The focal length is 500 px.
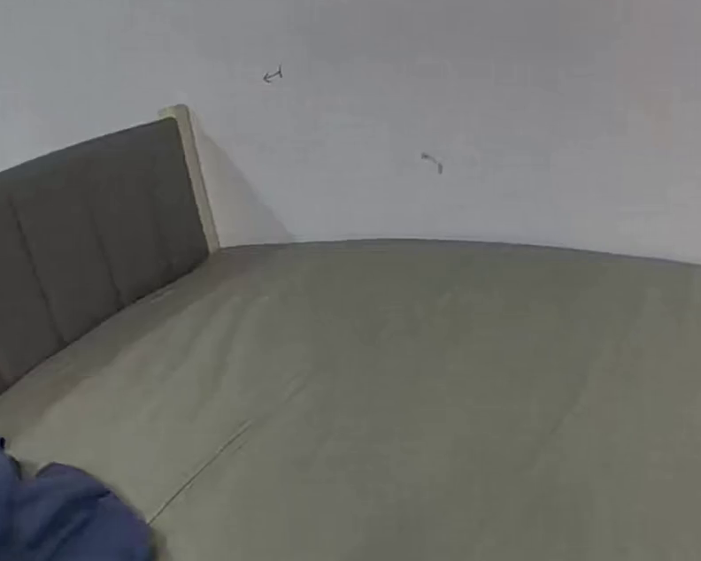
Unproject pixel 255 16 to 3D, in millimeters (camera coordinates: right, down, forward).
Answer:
(-209, -594, 1035)

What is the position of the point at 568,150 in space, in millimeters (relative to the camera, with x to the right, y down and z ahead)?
(391, -260, 878)

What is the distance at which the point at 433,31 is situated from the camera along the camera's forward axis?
0.906m

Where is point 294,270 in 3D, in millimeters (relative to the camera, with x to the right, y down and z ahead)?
(-109, -22, 988)

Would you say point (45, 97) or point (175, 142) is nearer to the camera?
point (175, 142)

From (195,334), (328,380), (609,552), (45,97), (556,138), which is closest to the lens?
(609,552)

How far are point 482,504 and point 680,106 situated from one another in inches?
31.40

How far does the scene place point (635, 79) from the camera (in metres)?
0.775

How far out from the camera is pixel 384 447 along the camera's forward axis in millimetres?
443

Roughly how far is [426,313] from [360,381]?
19.0 centimetres

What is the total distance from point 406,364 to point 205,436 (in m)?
0.243

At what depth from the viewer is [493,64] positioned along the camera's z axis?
0.882m

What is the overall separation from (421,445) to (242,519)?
0.175 meters

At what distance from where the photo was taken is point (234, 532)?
36.9 cm

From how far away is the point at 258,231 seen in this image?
4.103 ft

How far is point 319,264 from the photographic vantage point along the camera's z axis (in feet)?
3.287

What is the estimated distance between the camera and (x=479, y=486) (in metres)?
0.376

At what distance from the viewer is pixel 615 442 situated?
39.7 cm

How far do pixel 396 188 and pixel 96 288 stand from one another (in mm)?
641

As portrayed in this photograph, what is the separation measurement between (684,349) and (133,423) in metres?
0.684

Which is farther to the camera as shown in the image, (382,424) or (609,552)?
(382,424)

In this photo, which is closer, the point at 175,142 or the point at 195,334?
the point at 195,334

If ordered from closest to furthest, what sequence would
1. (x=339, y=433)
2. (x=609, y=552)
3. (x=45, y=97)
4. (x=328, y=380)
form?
(x=609, y=552), (x=339, y=433), (x=328, y=380), (x=45, y=97)
